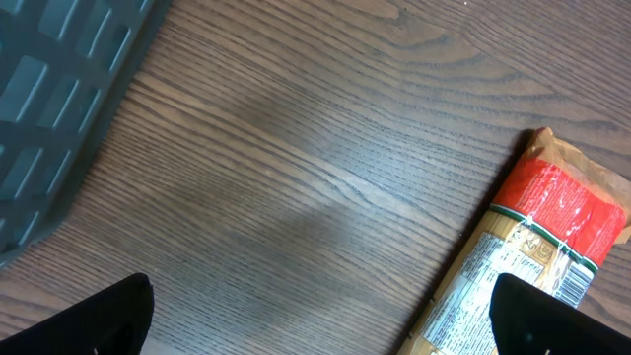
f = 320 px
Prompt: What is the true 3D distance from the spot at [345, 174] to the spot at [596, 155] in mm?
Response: about 192 millimetres

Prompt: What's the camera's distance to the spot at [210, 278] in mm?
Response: about 219 millimetres

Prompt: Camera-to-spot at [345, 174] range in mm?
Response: about 225 millimetres

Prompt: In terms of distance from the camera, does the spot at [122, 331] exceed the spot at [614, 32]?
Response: no

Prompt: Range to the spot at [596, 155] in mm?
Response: about 239 millimetres

